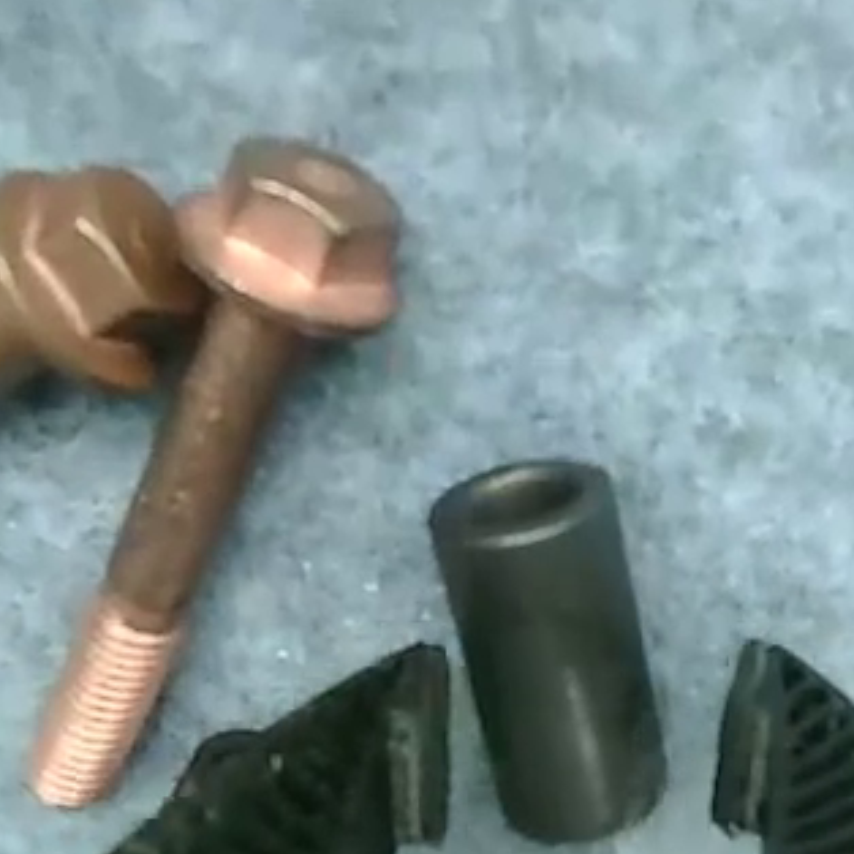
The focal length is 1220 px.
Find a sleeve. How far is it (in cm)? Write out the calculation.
Pixel: (545, 648)
Endpoints: (512, 463), (590, 838)
Span in the image = √((590 - 512)² + (838 - 463)²) = 383 px
True span ≈ 3.6 cm
Depth = focal length · true span / span in the image = 1220 · 3.6 / 383 = 11.5 cm
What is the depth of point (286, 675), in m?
0.131
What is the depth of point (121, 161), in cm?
10.9
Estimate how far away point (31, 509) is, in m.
0.123
